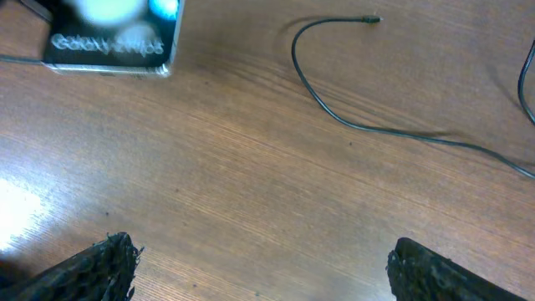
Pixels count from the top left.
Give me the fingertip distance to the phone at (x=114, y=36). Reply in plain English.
The phone at (x=114, y=36) lies roughly 13.2 centimetres from the fingertips.
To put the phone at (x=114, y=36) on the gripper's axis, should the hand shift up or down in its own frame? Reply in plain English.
In the gripper's frame, the vertical direction toward the phone at (x=114, y=36) is up.
